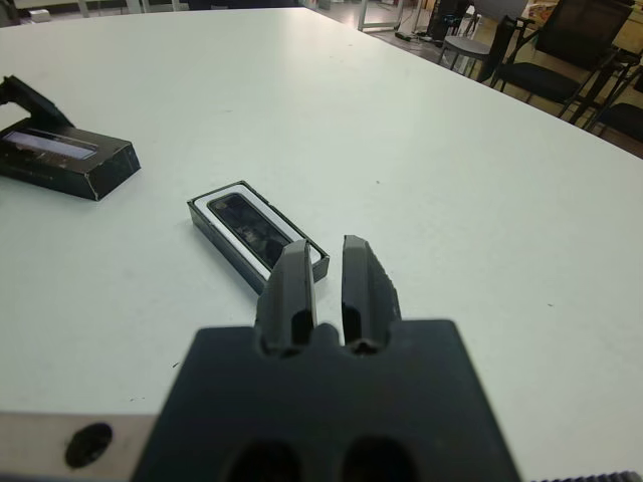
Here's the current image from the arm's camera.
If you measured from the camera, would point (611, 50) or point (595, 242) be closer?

Point (595, 242)

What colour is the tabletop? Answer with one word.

White

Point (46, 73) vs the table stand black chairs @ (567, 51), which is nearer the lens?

Point (46, 73)

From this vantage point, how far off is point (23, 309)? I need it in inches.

Around 6.8 inches

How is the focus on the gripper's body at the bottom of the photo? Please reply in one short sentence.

The gripper's body looks soft and out of focus.

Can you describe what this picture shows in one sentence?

A dark two-fingered gripper points over a white table holding a small open box with a dark object inside and another black box to the left, with chairs in the background.

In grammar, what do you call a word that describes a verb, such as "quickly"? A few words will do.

An adverb

